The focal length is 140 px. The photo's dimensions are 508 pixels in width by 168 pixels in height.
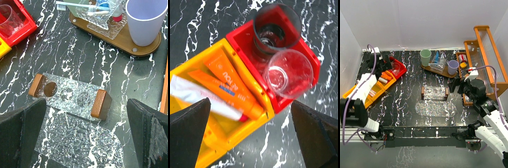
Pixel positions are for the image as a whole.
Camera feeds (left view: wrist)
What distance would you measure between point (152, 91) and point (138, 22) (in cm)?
16.5

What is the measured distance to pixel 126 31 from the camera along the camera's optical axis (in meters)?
0.368

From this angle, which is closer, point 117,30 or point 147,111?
point 147,111

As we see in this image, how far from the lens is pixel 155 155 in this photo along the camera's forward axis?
8.1 cm

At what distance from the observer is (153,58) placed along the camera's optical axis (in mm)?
346

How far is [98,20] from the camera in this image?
322mm

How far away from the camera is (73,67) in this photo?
0.421 meters

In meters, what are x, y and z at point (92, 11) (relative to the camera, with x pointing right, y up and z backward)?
(0.022, 0.173, -0.327)

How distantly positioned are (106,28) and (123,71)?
0.119 metres

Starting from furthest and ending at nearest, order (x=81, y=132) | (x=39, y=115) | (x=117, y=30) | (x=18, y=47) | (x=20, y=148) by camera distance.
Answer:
(x=18, y=47) → (x=117, y=30) → (x=81, y=132) → (x=39, y=115) → (x=20, y=148)

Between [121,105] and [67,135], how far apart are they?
160mm

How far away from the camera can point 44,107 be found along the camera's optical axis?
14.3cm

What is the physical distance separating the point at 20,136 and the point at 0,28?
48.9 cm

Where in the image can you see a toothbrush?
[75, 4]

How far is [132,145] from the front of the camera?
0.301 meters

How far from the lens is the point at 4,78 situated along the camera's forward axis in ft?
1.649

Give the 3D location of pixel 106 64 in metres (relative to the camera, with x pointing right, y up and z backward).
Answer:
(0.065, 0.056, -0.387)

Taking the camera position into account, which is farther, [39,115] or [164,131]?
[39,115]
